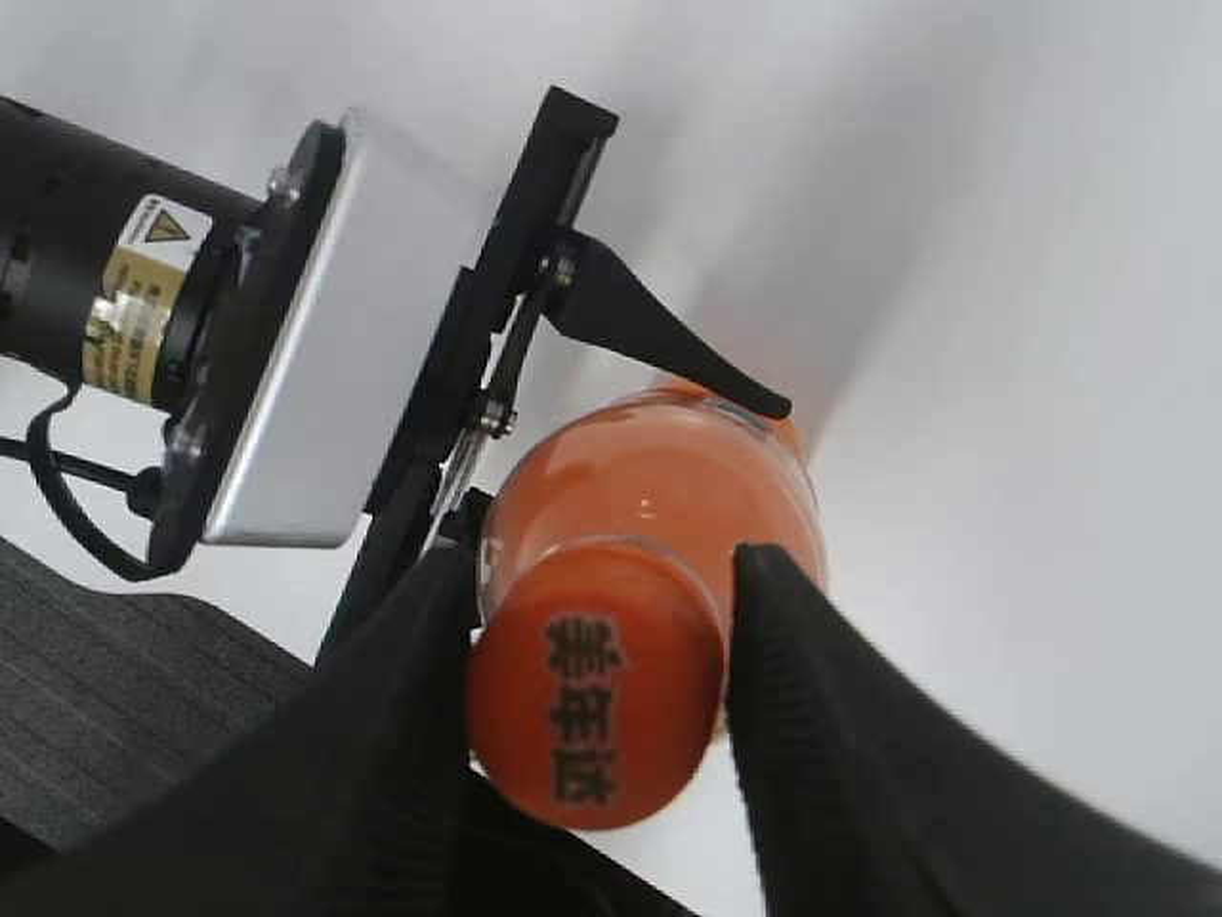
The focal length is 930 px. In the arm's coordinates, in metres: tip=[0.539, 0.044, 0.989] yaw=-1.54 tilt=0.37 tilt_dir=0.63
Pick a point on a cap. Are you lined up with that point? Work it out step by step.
Cap: at (594, 709)
Going straight down, the gripper lands at: (606, 620)
Error right in the picture ≈ 0.002 m
Error up in the picture ≈ -0.003 m
Picture right, in the arm's axes = (cos(yaw), sin(yaw)) = (cos(-1.54), sin(-1.54)) = (0.031, -1.000)
Picture up, in the arm's axes = (-sin(yaw), cos(yaw)) = (1.000, 0.031)
Move = error right × picture right + error up × picture up = 0.002 × (0.031, -1.000) + (-0.003) × (1.000, 0.031) = (-0.003, -0.002) m
Goal = tip + move = (0.539, 0.044) + (-0.003, -0.002) = (0.536, 0.042) m
Length of the move = √((-0.003)² + (-0.002)²) = 0.004 m
Lined up (within 0.02 m)? 0.004 < 0.02, so yes
